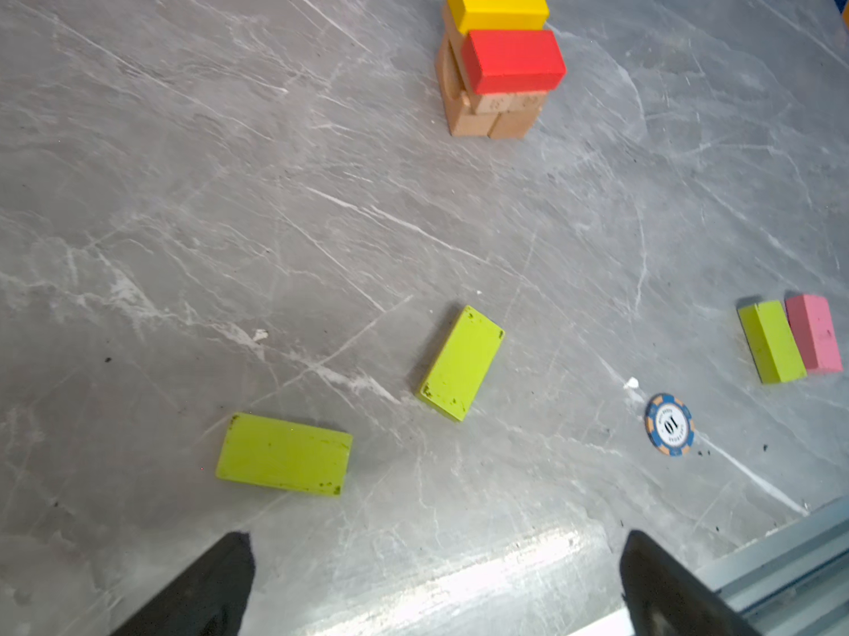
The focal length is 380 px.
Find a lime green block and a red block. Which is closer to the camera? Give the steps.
Lime green block: at (277, 454), depth ≈ 19.2 cm
Red block: at (509, 60), depth ≈ 22.9 cm
Depths: 19.2 < 22.9
Closer: lime green block
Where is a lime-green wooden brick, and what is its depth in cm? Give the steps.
Position in the image: (775, 352)
Opposite edges: (751, 350), (793, 335)
Size in the image = √((793 − 751)² + (350 − 335)²) = 45 px
Physical size ≈ 3.4 cm
Distance from the camera = focal length × physical size / size in the image = 380 × 3.4 / 45 = 28.7 cm
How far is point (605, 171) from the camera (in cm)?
31.3
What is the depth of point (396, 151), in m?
0.264
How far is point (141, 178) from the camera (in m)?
0.216
